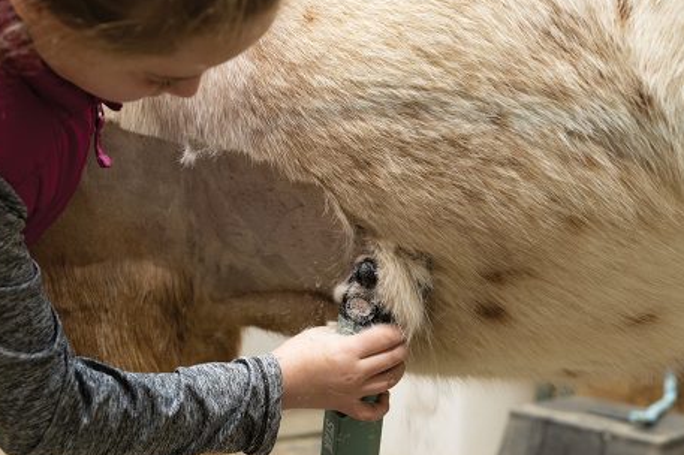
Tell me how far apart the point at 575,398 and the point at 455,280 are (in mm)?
1293

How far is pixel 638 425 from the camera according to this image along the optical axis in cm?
193

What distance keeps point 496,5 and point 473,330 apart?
0.33 m

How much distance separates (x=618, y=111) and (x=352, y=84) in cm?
25

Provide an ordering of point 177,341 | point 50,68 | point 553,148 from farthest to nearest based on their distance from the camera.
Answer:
point 177,341
point 553,148
point 50,68

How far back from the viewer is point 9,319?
0.69m

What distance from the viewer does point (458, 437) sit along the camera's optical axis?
92.0 inches

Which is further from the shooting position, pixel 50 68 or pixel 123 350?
pixel 123 350

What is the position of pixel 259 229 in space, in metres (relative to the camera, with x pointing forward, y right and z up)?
(1.05, -0.08, 0.00)

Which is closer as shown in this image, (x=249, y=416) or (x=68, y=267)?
(x=249, y=416)

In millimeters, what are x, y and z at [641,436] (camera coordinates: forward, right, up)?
(1858, 555, -387)

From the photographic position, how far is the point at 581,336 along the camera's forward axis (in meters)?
1.02

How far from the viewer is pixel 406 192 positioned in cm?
97

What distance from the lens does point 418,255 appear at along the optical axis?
39.0 inches

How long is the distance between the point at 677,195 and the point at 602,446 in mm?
1100

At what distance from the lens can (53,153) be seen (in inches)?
30.3

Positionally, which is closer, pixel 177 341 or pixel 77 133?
pixel 77 133

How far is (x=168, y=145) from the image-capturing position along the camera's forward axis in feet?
3.46

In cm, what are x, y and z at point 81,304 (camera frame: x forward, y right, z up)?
(108, -28, -8)

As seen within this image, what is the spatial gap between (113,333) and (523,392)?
1.49 m

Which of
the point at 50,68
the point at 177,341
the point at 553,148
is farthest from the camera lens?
the point at 177,341

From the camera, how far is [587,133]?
92 centimetres

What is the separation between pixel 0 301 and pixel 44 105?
0.48 ft
